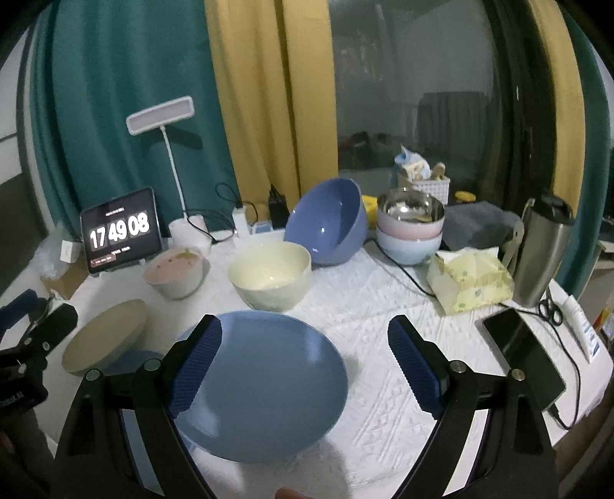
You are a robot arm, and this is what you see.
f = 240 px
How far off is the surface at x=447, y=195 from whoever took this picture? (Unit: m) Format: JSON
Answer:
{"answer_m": 0.429}
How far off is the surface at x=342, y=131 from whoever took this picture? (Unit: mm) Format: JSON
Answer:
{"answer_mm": 699}
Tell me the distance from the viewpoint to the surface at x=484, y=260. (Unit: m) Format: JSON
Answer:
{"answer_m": 0.259}
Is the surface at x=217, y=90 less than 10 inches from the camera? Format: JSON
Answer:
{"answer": false}
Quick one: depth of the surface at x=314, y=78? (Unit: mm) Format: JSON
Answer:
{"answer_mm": 370}
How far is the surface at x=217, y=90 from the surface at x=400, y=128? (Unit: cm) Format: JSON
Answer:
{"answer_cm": 64.7}
